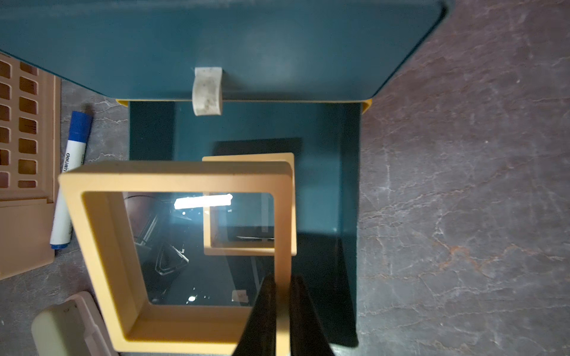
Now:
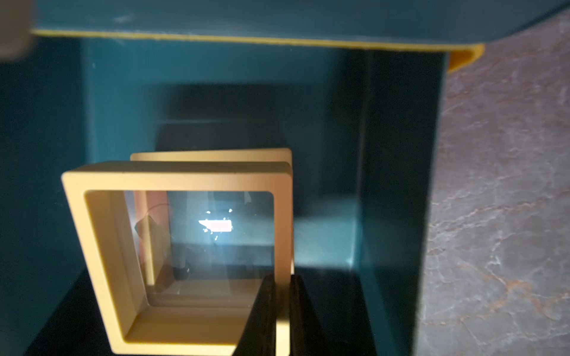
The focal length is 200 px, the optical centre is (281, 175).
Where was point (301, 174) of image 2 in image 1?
[301, 171]
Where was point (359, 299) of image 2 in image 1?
[342, 254]
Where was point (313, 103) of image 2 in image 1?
[308, 128]
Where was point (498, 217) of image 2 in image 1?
[437, 200]
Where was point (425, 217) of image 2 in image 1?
[357, 179]
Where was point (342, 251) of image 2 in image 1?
[330, 222]
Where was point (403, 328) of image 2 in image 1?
[354, 246]
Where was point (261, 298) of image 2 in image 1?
on the gripper
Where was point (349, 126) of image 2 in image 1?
[331, 140]
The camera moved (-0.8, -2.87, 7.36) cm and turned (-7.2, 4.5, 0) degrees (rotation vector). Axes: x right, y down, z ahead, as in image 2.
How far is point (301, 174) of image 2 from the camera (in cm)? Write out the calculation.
In image 1: (301, 171)
Lens distortion: small
With the camera's turn undone = (301, 171) rotated by (7.2, -4.5, 0) degrees = (285, 146)
Disparity in y = 146 − 174 = -28 px
Pixels from centre = 146 − 175 = -29 px
Depth = (focal length × move down − pixels from centre × move ahead) / disparity = (200 × (-2.87) − (-29) × 7.36) / (-28) = (-574 − (-213.44)) / (-28) = -360.56 / (-28) = 12.9 cm
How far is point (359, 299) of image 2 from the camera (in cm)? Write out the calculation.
In image 1: (342, 254)
Lens distortion: small, but non-square pixels can throw off triangulation
Depth by eye ≈ 12.9 cm
